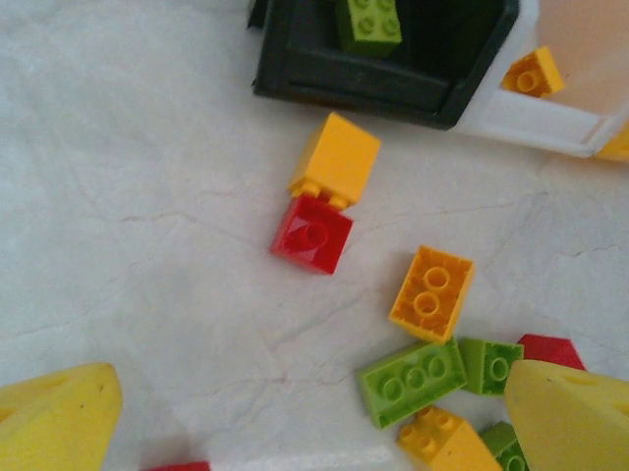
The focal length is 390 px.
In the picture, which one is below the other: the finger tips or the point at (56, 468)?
the point at (56, 468)
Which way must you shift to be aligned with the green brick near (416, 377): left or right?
right
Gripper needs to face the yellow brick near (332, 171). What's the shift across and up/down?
right: 1.1 cm / up: 1.7 cm
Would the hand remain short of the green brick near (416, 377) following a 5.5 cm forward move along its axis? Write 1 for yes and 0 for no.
1
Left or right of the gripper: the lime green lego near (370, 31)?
right
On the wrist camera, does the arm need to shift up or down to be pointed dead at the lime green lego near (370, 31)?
up
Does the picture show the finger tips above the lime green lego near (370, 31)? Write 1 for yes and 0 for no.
0
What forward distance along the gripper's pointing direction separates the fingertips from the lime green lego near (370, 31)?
18.3 cm
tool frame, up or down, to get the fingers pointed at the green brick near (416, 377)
down
